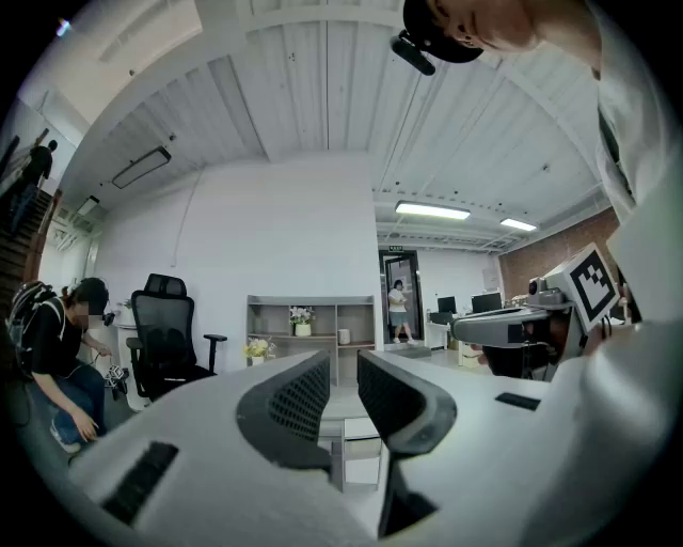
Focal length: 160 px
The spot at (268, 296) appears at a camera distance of 116 centimeters.
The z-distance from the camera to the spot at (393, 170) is 184 centimeters.
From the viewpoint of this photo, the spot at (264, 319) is 112 centimeters away.
